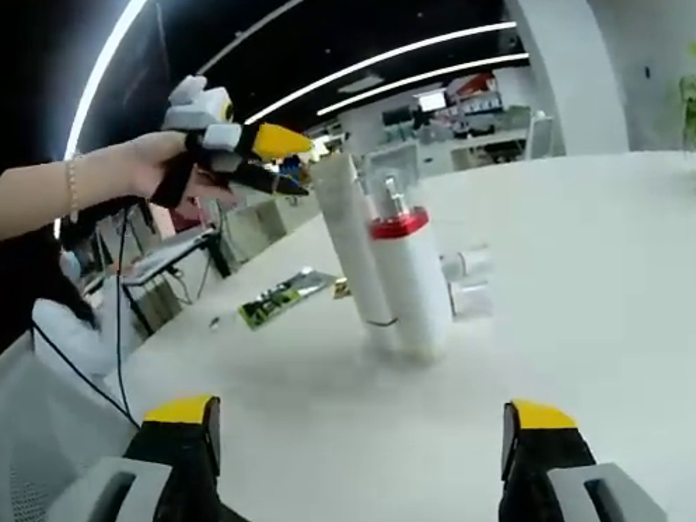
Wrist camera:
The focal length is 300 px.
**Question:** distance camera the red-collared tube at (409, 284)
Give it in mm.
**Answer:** Roughly 223 mm

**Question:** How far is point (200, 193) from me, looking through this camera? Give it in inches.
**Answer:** Roughly 12.1 in

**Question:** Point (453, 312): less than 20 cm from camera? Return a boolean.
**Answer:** False

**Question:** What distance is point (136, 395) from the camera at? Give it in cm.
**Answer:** Roughly 33.6 cm

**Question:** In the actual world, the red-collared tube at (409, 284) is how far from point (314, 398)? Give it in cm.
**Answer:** Roughly 13.8 cm

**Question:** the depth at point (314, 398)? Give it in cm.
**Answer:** Roughly 25.3 cm

